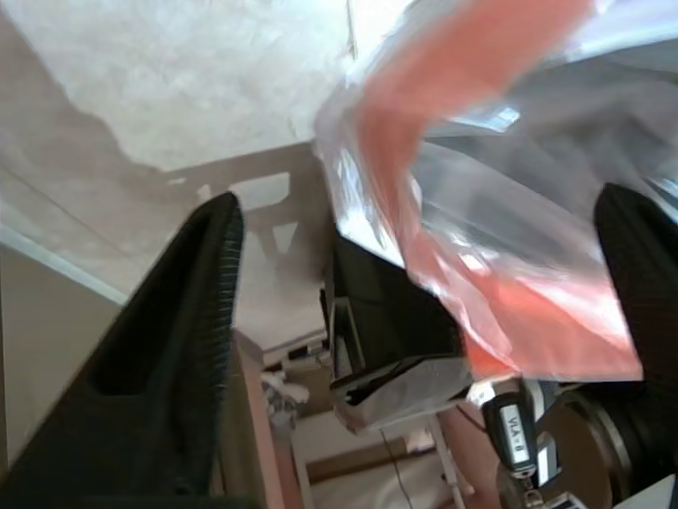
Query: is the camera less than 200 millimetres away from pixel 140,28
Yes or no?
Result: no
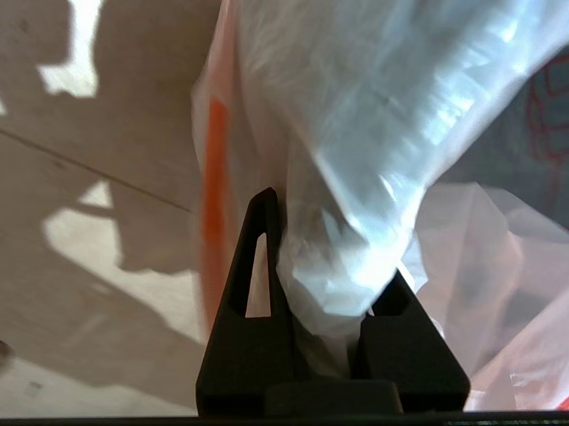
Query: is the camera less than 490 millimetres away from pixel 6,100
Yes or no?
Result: yes
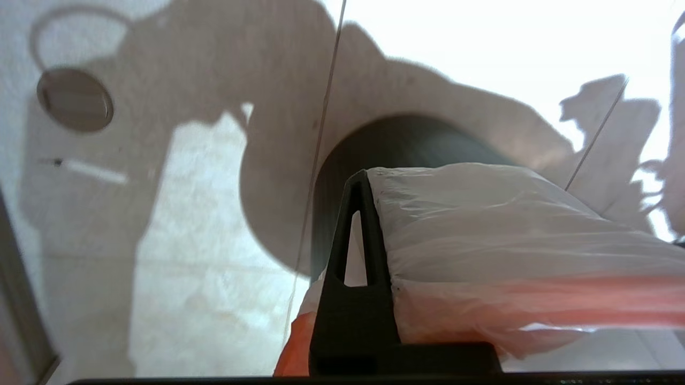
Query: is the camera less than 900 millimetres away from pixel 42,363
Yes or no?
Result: yes
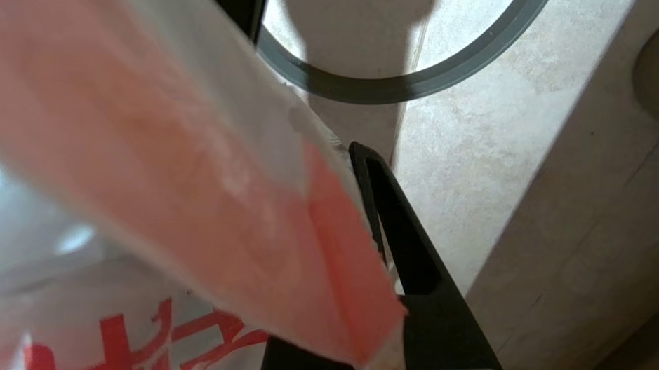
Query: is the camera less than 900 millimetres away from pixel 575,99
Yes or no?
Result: yes
